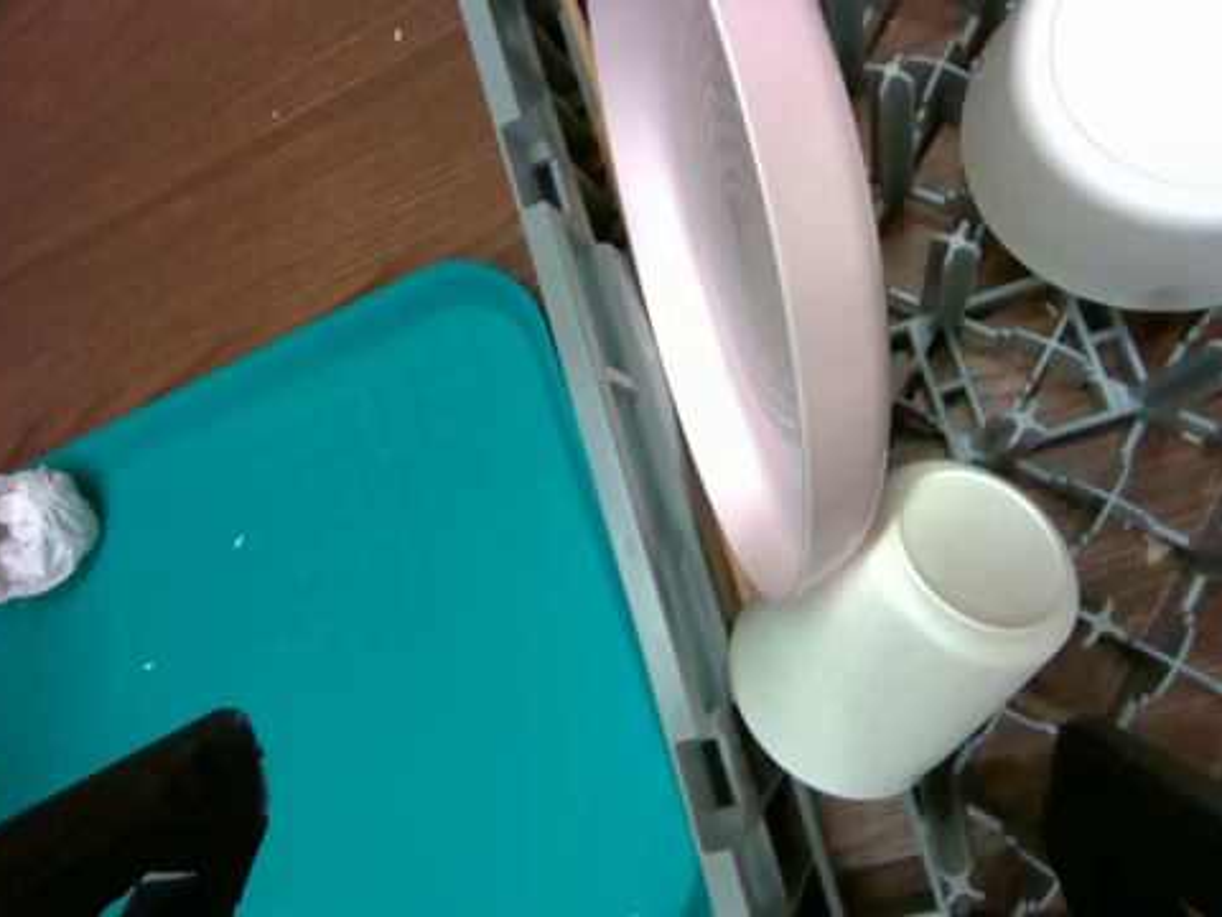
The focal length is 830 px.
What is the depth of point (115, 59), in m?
0.447
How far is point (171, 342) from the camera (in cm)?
41.7
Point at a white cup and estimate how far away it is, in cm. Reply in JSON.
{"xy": [882, 661], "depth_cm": 19.5}
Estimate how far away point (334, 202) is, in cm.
39.6
